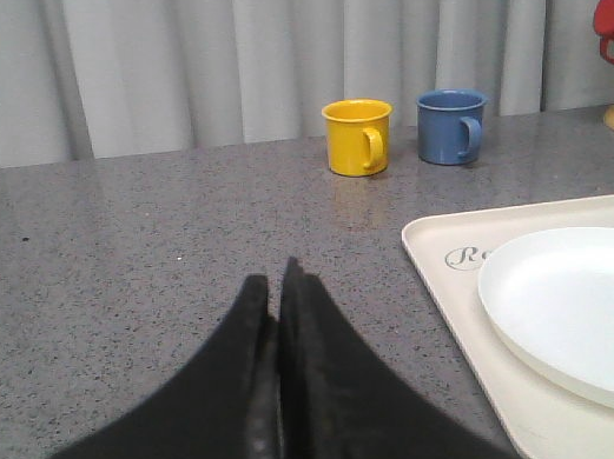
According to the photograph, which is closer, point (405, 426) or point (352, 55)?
point (405, 426)

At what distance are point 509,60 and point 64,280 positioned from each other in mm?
611

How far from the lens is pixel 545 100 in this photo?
812 millimetres

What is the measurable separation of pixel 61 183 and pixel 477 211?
47.0 cm

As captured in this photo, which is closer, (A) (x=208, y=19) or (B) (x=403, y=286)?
(B) (x=403, y=286)

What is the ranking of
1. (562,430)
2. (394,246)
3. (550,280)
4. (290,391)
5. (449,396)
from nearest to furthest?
(290,391) → (562,430) → (449,396) → (550,280) → (394,246)

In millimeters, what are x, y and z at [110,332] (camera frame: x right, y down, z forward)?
(-141, 73, 416)

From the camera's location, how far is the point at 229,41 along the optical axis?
706mm

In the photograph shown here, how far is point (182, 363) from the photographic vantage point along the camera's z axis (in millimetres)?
377

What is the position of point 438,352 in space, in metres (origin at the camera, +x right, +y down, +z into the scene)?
(0.083, 0.078, 0.379)

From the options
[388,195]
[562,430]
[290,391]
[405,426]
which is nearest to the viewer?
[405,426]

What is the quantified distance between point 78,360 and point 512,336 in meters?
0.278

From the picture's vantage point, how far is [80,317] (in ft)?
1.428

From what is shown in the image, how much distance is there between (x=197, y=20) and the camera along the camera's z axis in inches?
27.31

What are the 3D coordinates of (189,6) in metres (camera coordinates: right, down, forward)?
(-0.144, -0.273, 0.685)

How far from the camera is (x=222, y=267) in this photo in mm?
484

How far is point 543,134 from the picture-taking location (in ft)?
2.353

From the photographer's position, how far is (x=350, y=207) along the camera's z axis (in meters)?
0.569

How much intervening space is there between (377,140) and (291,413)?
0.528 meters

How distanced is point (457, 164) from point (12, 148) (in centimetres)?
54.7

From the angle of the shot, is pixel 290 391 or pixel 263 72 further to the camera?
pixel 263 72

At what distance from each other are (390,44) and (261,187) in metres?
0.273

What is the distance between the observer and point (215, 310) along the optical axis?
43.3 cm
